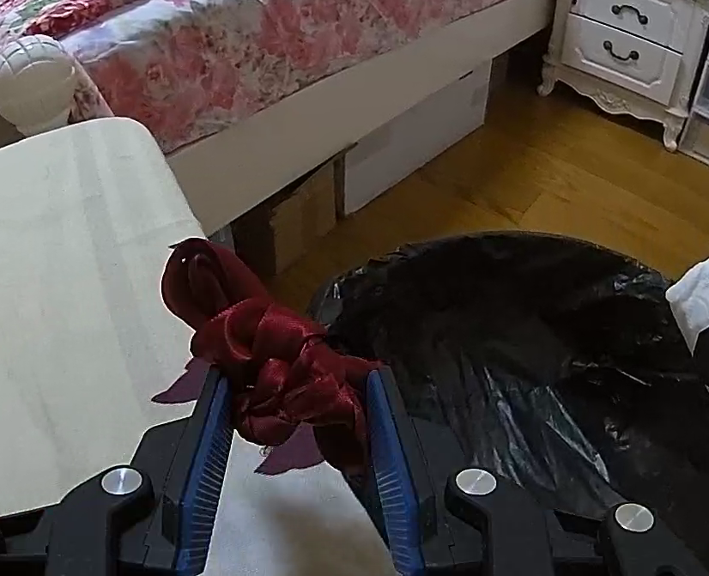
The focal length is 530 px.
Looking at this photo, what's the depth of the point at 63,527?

6.0 cm, roughly.

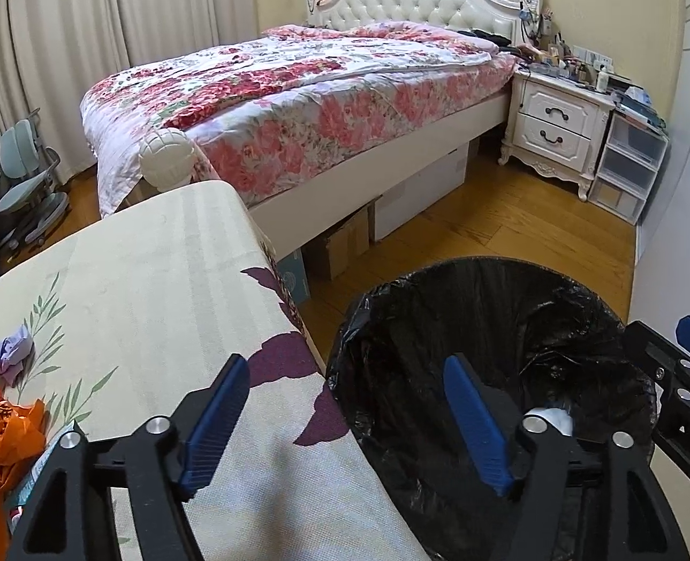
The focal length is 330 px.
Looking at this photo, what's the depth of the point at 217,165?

52.5 cm, roughly.

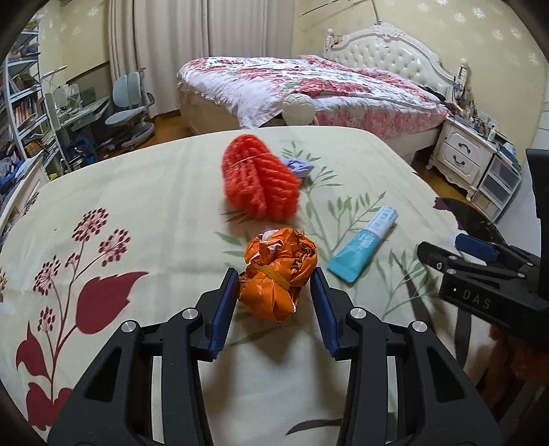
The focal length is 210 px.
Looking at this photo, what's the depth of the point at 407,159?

130.5 cm, roughly.

